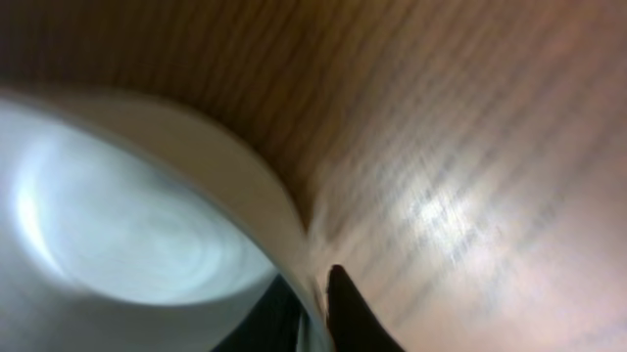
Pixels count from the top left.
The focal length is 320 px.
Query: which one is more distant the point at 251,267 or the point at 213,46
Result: The point at 251,267
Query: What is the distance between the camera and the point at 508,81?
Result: 8.3 centimeters
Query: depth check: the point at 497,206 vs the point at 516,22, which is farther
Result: The point at 497,206
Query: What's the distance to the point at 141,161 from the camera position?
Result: 9.3 centimeters
